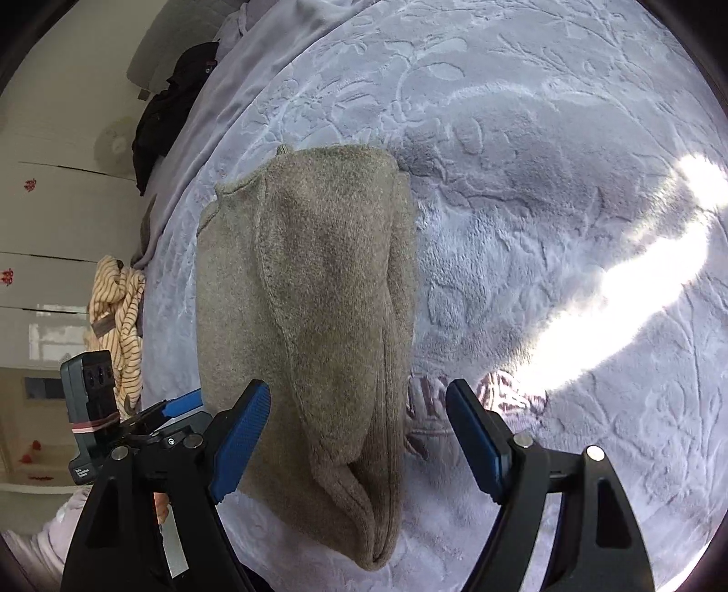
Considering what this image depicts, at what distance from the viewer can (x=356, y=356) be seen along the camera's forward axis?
0.413 feet

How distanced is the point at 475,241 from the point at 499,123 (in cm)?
7.3

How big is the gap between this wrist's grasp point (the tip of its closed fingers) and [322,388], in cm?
1.8

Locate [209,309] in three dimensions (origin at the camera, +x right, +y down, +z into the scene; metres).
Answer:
(-0.132, -0.001, 0.225)

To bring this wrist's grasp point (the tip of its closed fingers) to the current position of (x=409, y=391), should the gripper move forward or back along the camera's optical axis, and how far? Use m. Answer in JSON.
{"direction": "forward", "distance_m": 0.023}

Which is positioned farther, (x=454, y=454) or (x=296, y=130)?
(x=296, y=130)

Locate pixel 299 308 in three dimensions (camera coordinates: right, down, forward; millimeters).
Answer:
(-30, -1, 141)

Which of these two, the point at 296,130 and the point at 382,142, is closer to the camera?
the point at 382,142

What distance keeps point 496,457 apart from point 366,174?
13.2cm

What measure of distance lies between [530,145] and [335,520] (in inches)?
9.32

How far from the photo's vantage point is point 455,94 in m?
0.131

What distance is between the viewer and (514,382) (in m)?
0.117

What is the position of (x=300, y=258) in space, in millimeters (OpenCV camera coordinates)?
(-30, -27, 142)

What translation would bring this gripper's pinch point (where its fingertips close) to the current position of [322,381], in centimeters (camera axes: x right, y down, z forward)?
(-1.8, -0.3, 0.1)

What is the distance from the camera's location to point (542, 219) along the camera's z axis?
0.109 meters

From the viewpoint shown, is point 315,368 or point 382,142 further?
point 382,142

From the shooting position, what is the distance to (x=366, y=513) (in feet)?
0.413

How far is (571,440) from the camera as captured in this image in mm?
93

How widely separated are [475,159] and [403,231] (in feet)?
0.194

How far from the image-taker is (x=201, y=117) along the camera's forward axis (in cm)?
44.7

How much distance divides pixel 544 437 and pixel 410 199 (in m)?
0.148

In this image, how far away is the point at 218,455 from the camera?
0.212ft

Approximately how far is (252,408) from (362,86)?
24.2cm

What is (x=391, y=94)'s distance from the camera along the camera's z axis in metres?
0.160

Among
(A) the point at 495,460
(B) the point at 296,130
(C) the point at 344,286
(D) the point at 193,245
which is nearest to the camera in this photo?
(A) the point at 495,460

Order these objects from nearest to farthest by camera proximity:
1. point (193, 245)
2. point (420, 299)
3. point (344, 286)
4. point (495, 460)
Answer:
point (495, 460)
point (344, 286)
point (420, 299)
point (193, 245)

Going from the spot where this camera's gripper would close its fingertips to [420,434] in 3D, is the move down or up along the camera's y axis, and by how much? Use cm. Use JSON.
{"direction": "down", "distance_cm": 3.3}
